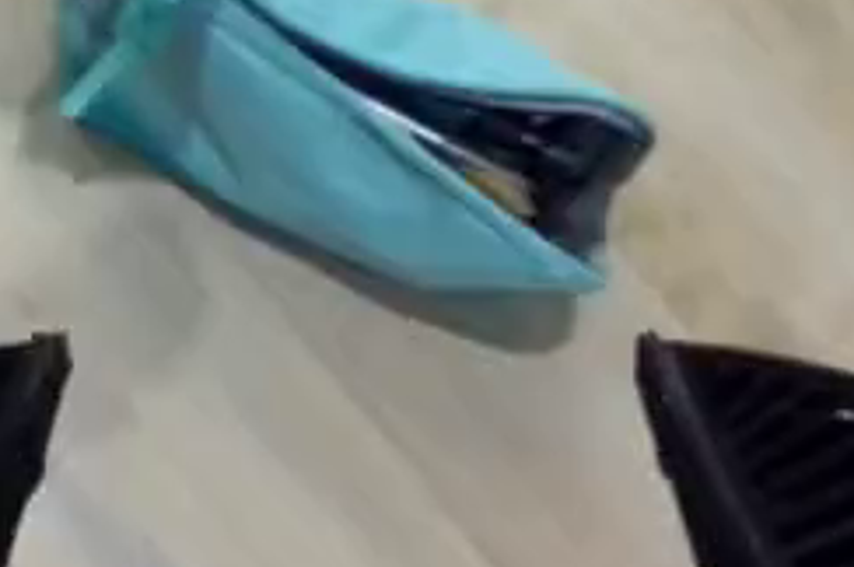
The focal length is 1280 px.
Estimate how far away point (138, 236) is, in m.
0.506
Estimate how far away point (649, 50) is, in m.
0.591
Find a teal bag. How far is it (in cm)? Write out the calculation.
Position in the image: (313, 92)
Opposite edges: (60, 13), (604, 208)
Size in pixels = √((604 − 60)² + (208 − 13)²) = 578 px
True size ≈ 22.2 cm
Distance from the camera = focal length × true size / size in pixels = 1280 × 22.2 / 578 = 49.2 cm
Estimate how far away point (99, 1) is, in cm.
46.9
